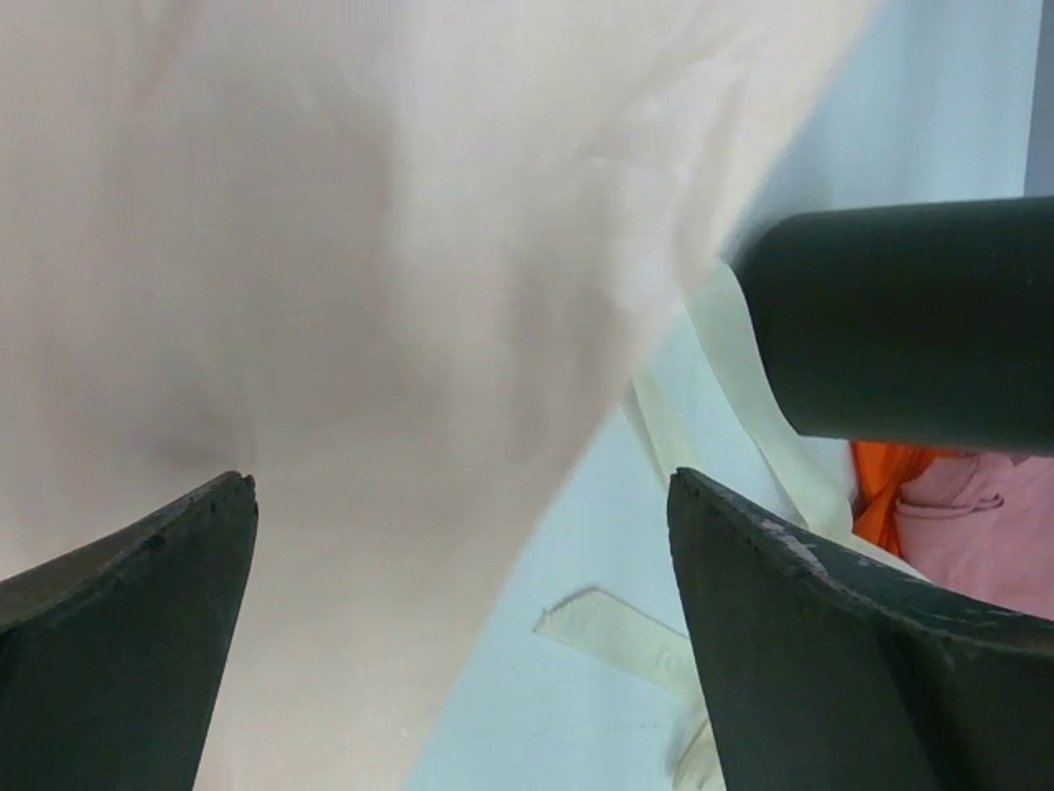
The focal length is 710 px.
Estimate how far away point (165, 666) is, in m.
0.104
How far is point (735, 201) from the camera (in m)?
0.304
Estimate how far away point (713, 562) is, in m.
0.120
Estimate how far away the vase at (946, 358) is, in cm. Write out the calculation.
Real span ≈ 8.8 cm
Opposite edges: (946, 203), (946, 445)
Apparent span = 445 - 203 = 242 px
Distance from the camera = focal length · real span / apparent span = 710 · 8.8 / 242 = 25.8 cm
